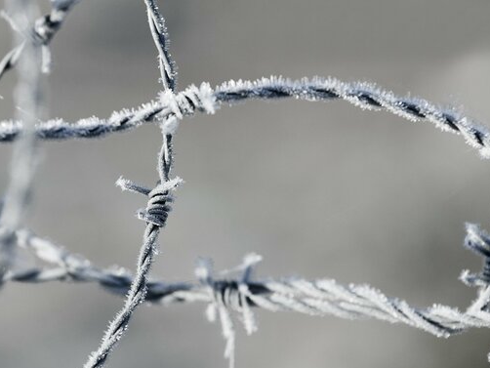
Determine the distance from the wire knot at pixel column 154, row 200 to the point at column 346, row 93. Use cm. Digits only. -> 8.8
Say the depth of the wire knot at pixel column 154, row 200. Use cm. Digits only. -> 37.5
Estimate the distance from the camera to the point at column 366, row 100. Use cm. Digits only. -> 37.2
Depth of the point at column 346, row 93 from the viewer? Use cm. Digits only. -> 37.0
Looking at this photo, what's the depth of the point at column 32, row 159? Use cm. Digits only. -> 32.8
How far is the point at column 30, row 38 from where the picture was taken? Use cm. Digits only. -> 36.4
